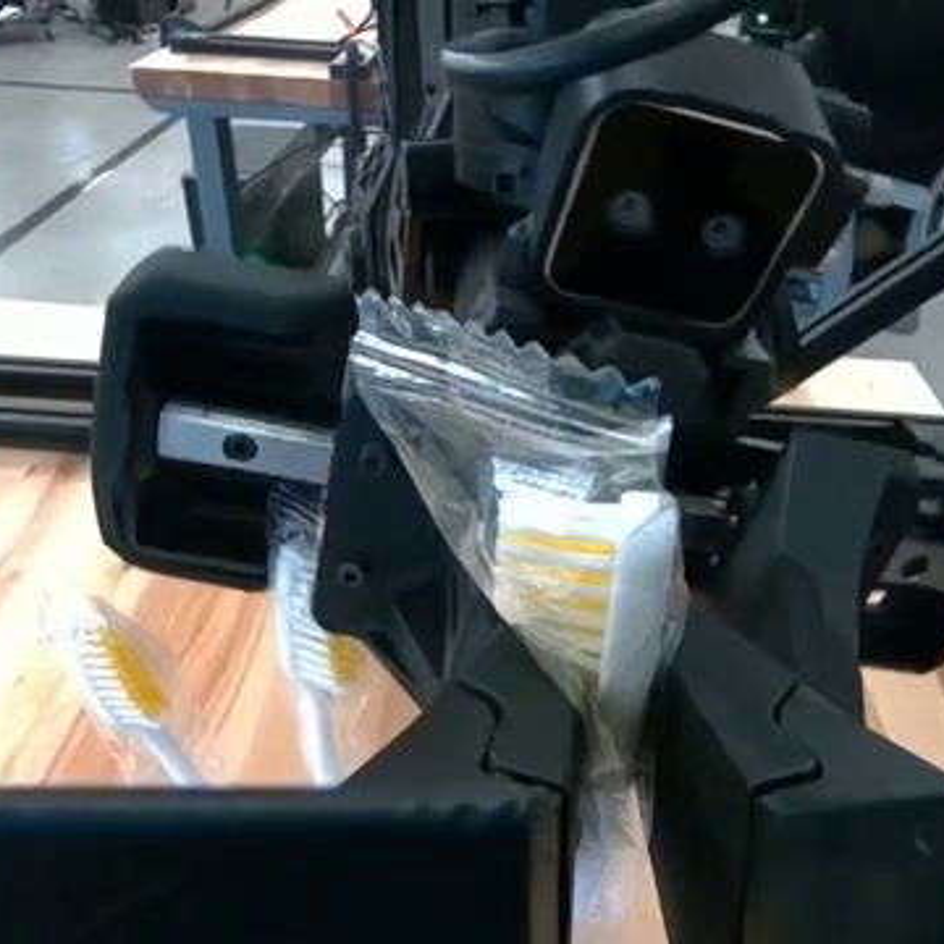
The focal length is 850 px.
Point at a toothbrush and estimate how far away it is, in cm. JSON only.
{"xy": [124, 685], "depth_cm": 18.1}
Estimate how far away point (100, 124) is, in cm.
367.7
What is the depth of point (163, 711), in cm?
18.5
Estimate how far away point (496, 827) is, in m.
0.034
